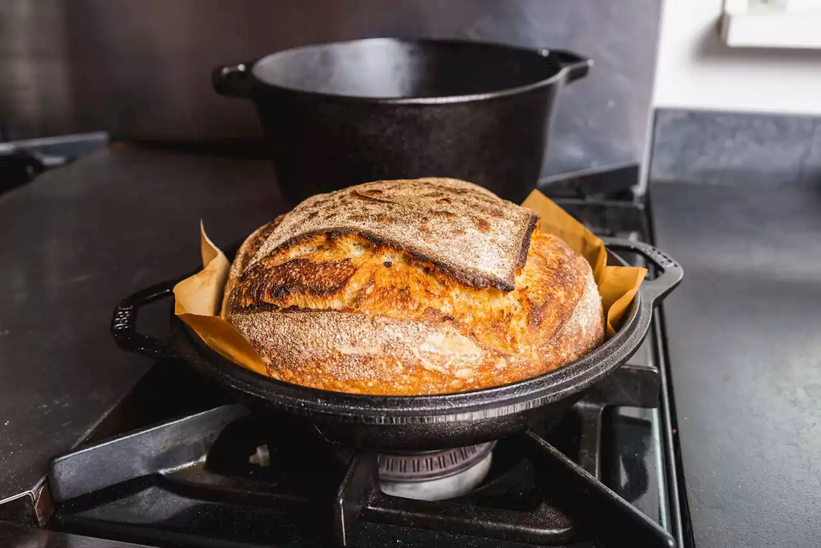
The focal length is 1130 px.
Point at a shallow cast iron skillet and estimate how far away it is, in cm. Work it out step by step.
Pixel: (411, 412)
Endpoints: (120, 346), (637, 346)
Span in pixels = 637 - 120 = 517 px
Actual span ≈ 27.8 cm
Distance from the camera = focal length × actual span / span in pixels = 1130 × 27.8 / 517 = 60.8 cm
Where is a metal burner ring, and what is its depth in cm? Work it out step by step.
Pixel: (430, 462)
Endpoints: (380, 471), (492, 448)
Span in pixels = √((492 - 380)² + (471 - 448)²) = 114 px
Actual span ≈ 7.1 cm
Distance from the camera = focal length × actual span / span in pixels = 1130 × 7.1 / 114 = 70.4 cm
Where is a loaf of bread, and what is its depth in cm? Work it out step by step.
Pixel: (410, 290)
Endpoints: (226, 287), (600, 299)
Span in pixels = √((600 - 226)² + (299 - 287)²) = 374 px
Actual span ≈ 21.4 cm
Distance from the camera = focal length × actual span / span in pixels = 1130 × 21.4 / 374 = 64.7 cm
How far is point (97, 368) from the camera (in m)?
0.794
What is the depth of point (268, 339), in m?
0.638
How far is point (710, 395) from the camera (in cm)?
75.6
